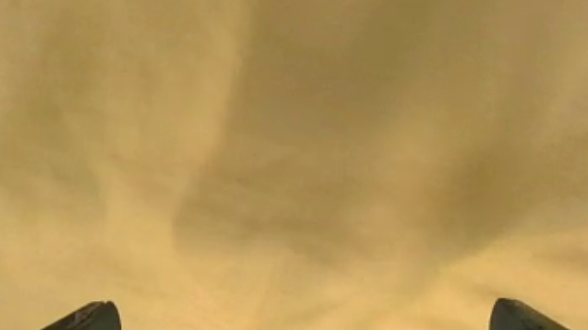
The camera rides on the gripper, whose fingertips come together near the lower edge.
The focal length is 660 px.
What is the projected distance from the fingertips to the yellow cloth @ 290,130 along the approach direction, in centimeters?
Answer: 3
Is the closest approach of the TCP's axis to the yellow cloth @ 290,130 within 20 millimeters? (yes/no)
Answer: No
